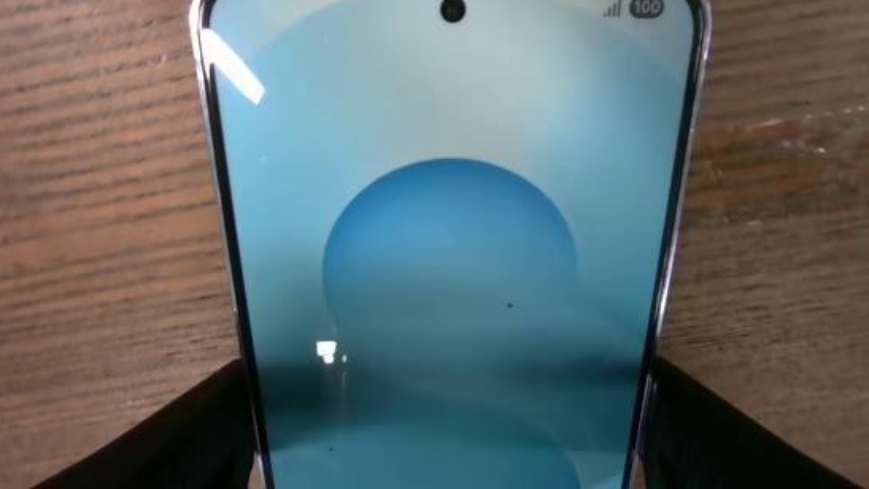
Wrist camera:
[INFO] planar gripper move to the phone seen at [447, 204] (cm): right: 0.1 / up: 3.8
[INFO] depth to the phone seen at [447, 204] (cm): 7.9
